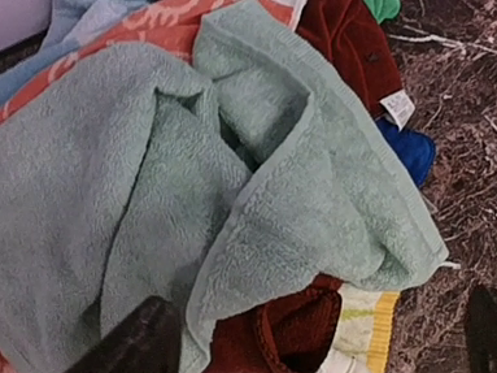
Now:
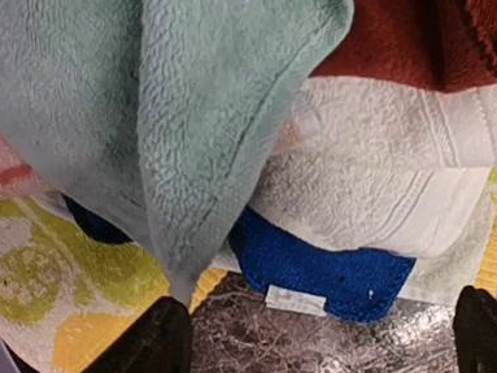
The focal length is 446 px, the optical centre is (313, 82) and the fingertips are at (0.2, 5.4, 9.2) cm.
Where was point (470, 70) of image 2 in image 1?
out of view
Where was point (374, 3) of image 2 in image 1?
[227, 341]
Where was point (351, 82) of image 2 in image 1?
out of view
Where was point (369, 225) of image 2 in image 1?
out of view
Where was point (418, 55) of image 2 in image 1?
[259, 364]
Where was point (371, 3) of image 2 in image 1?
[226, 342]
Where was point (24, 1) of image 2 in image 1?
[50, 351]
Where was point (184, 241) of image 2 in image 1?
out of view
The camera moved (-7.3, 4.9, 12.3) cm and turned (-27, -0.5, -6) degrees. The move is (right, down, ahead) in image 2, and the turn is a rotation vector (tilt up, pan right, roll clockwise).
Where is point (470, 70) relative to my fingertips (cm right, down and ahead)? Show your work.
Same point in image 1: out of view, so can't triangulate
Depth ≈ 12.8 cm
Right of the camera ≈ 4.7 cm
Down from the camera ≈ -0.3 cm
From the fingertips = (right, down, depth) − fingertips = (4.7, -0.3, 12.8) − (0.2, 5.4, 9.2) = (4.5, -5.7, 3.6) cm
Between the fingers? no
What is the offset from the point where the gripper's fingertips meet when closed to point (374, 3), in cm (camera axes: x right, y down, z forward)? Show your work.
Same point in image 1: (227, 341)
Lens distortion: too large to triangulate
Depth ≈ 12.8 cm
Right of the camera = (x − centre x) × depth ÷ focal length = (374 − 313) × 12.8 ÷ 446 = 1.8 cm
Down from the camera = (y − centre y) × depth ÷ focal length = (3 − 82) × 12.8 ÷ 446 = -2.3 cm
From the fingertips = (right, down, depth) − fingertips = (1.8, -2.3, 12.8) − (0.2, 5.4, 9.2) = (1.6, -7.7, 3.6) cm
Between the fingers? no
